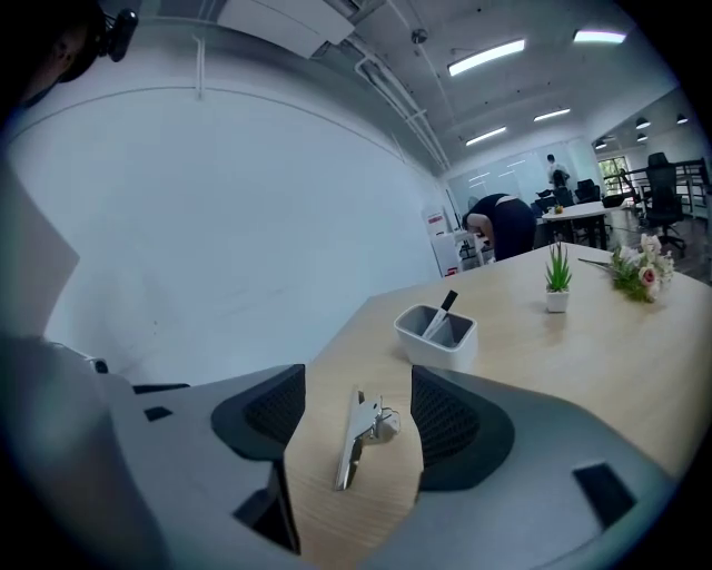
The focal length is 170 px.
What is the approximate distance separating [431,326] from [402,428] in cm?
18.1

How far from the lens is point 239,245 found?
53.4 centimetres

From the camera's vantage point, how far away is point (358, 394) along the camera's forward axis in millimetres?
278

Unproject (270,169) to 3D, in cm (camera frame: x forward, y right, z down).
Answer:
(66.7, -40.1, -55.3)

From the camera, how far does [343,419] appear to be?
0.773 ft

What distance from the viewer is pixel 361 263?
1023 millimetres

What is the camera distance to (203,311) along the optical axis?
41.5 cm

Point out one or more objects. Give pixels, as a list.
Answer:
- clip (354, 445)

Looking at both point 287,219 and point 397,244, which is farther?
point 397,244

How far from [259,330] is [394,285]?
38.67 inches

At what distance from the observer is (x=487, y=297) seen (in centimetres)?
40.2

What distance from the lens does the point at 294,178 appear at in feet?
2.50

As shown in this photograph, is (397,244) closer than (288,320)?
No

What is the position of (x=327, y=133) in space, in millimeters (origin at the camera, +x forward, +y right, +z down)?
(1049, -211, -1195)

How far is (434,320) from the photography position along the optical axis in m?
0.30

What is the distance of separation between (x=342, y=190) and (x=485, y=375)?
116.2 cm

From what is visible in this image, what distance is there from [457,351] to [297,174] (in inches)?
39.50

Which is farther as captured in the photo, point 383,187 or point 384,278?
point 383,187
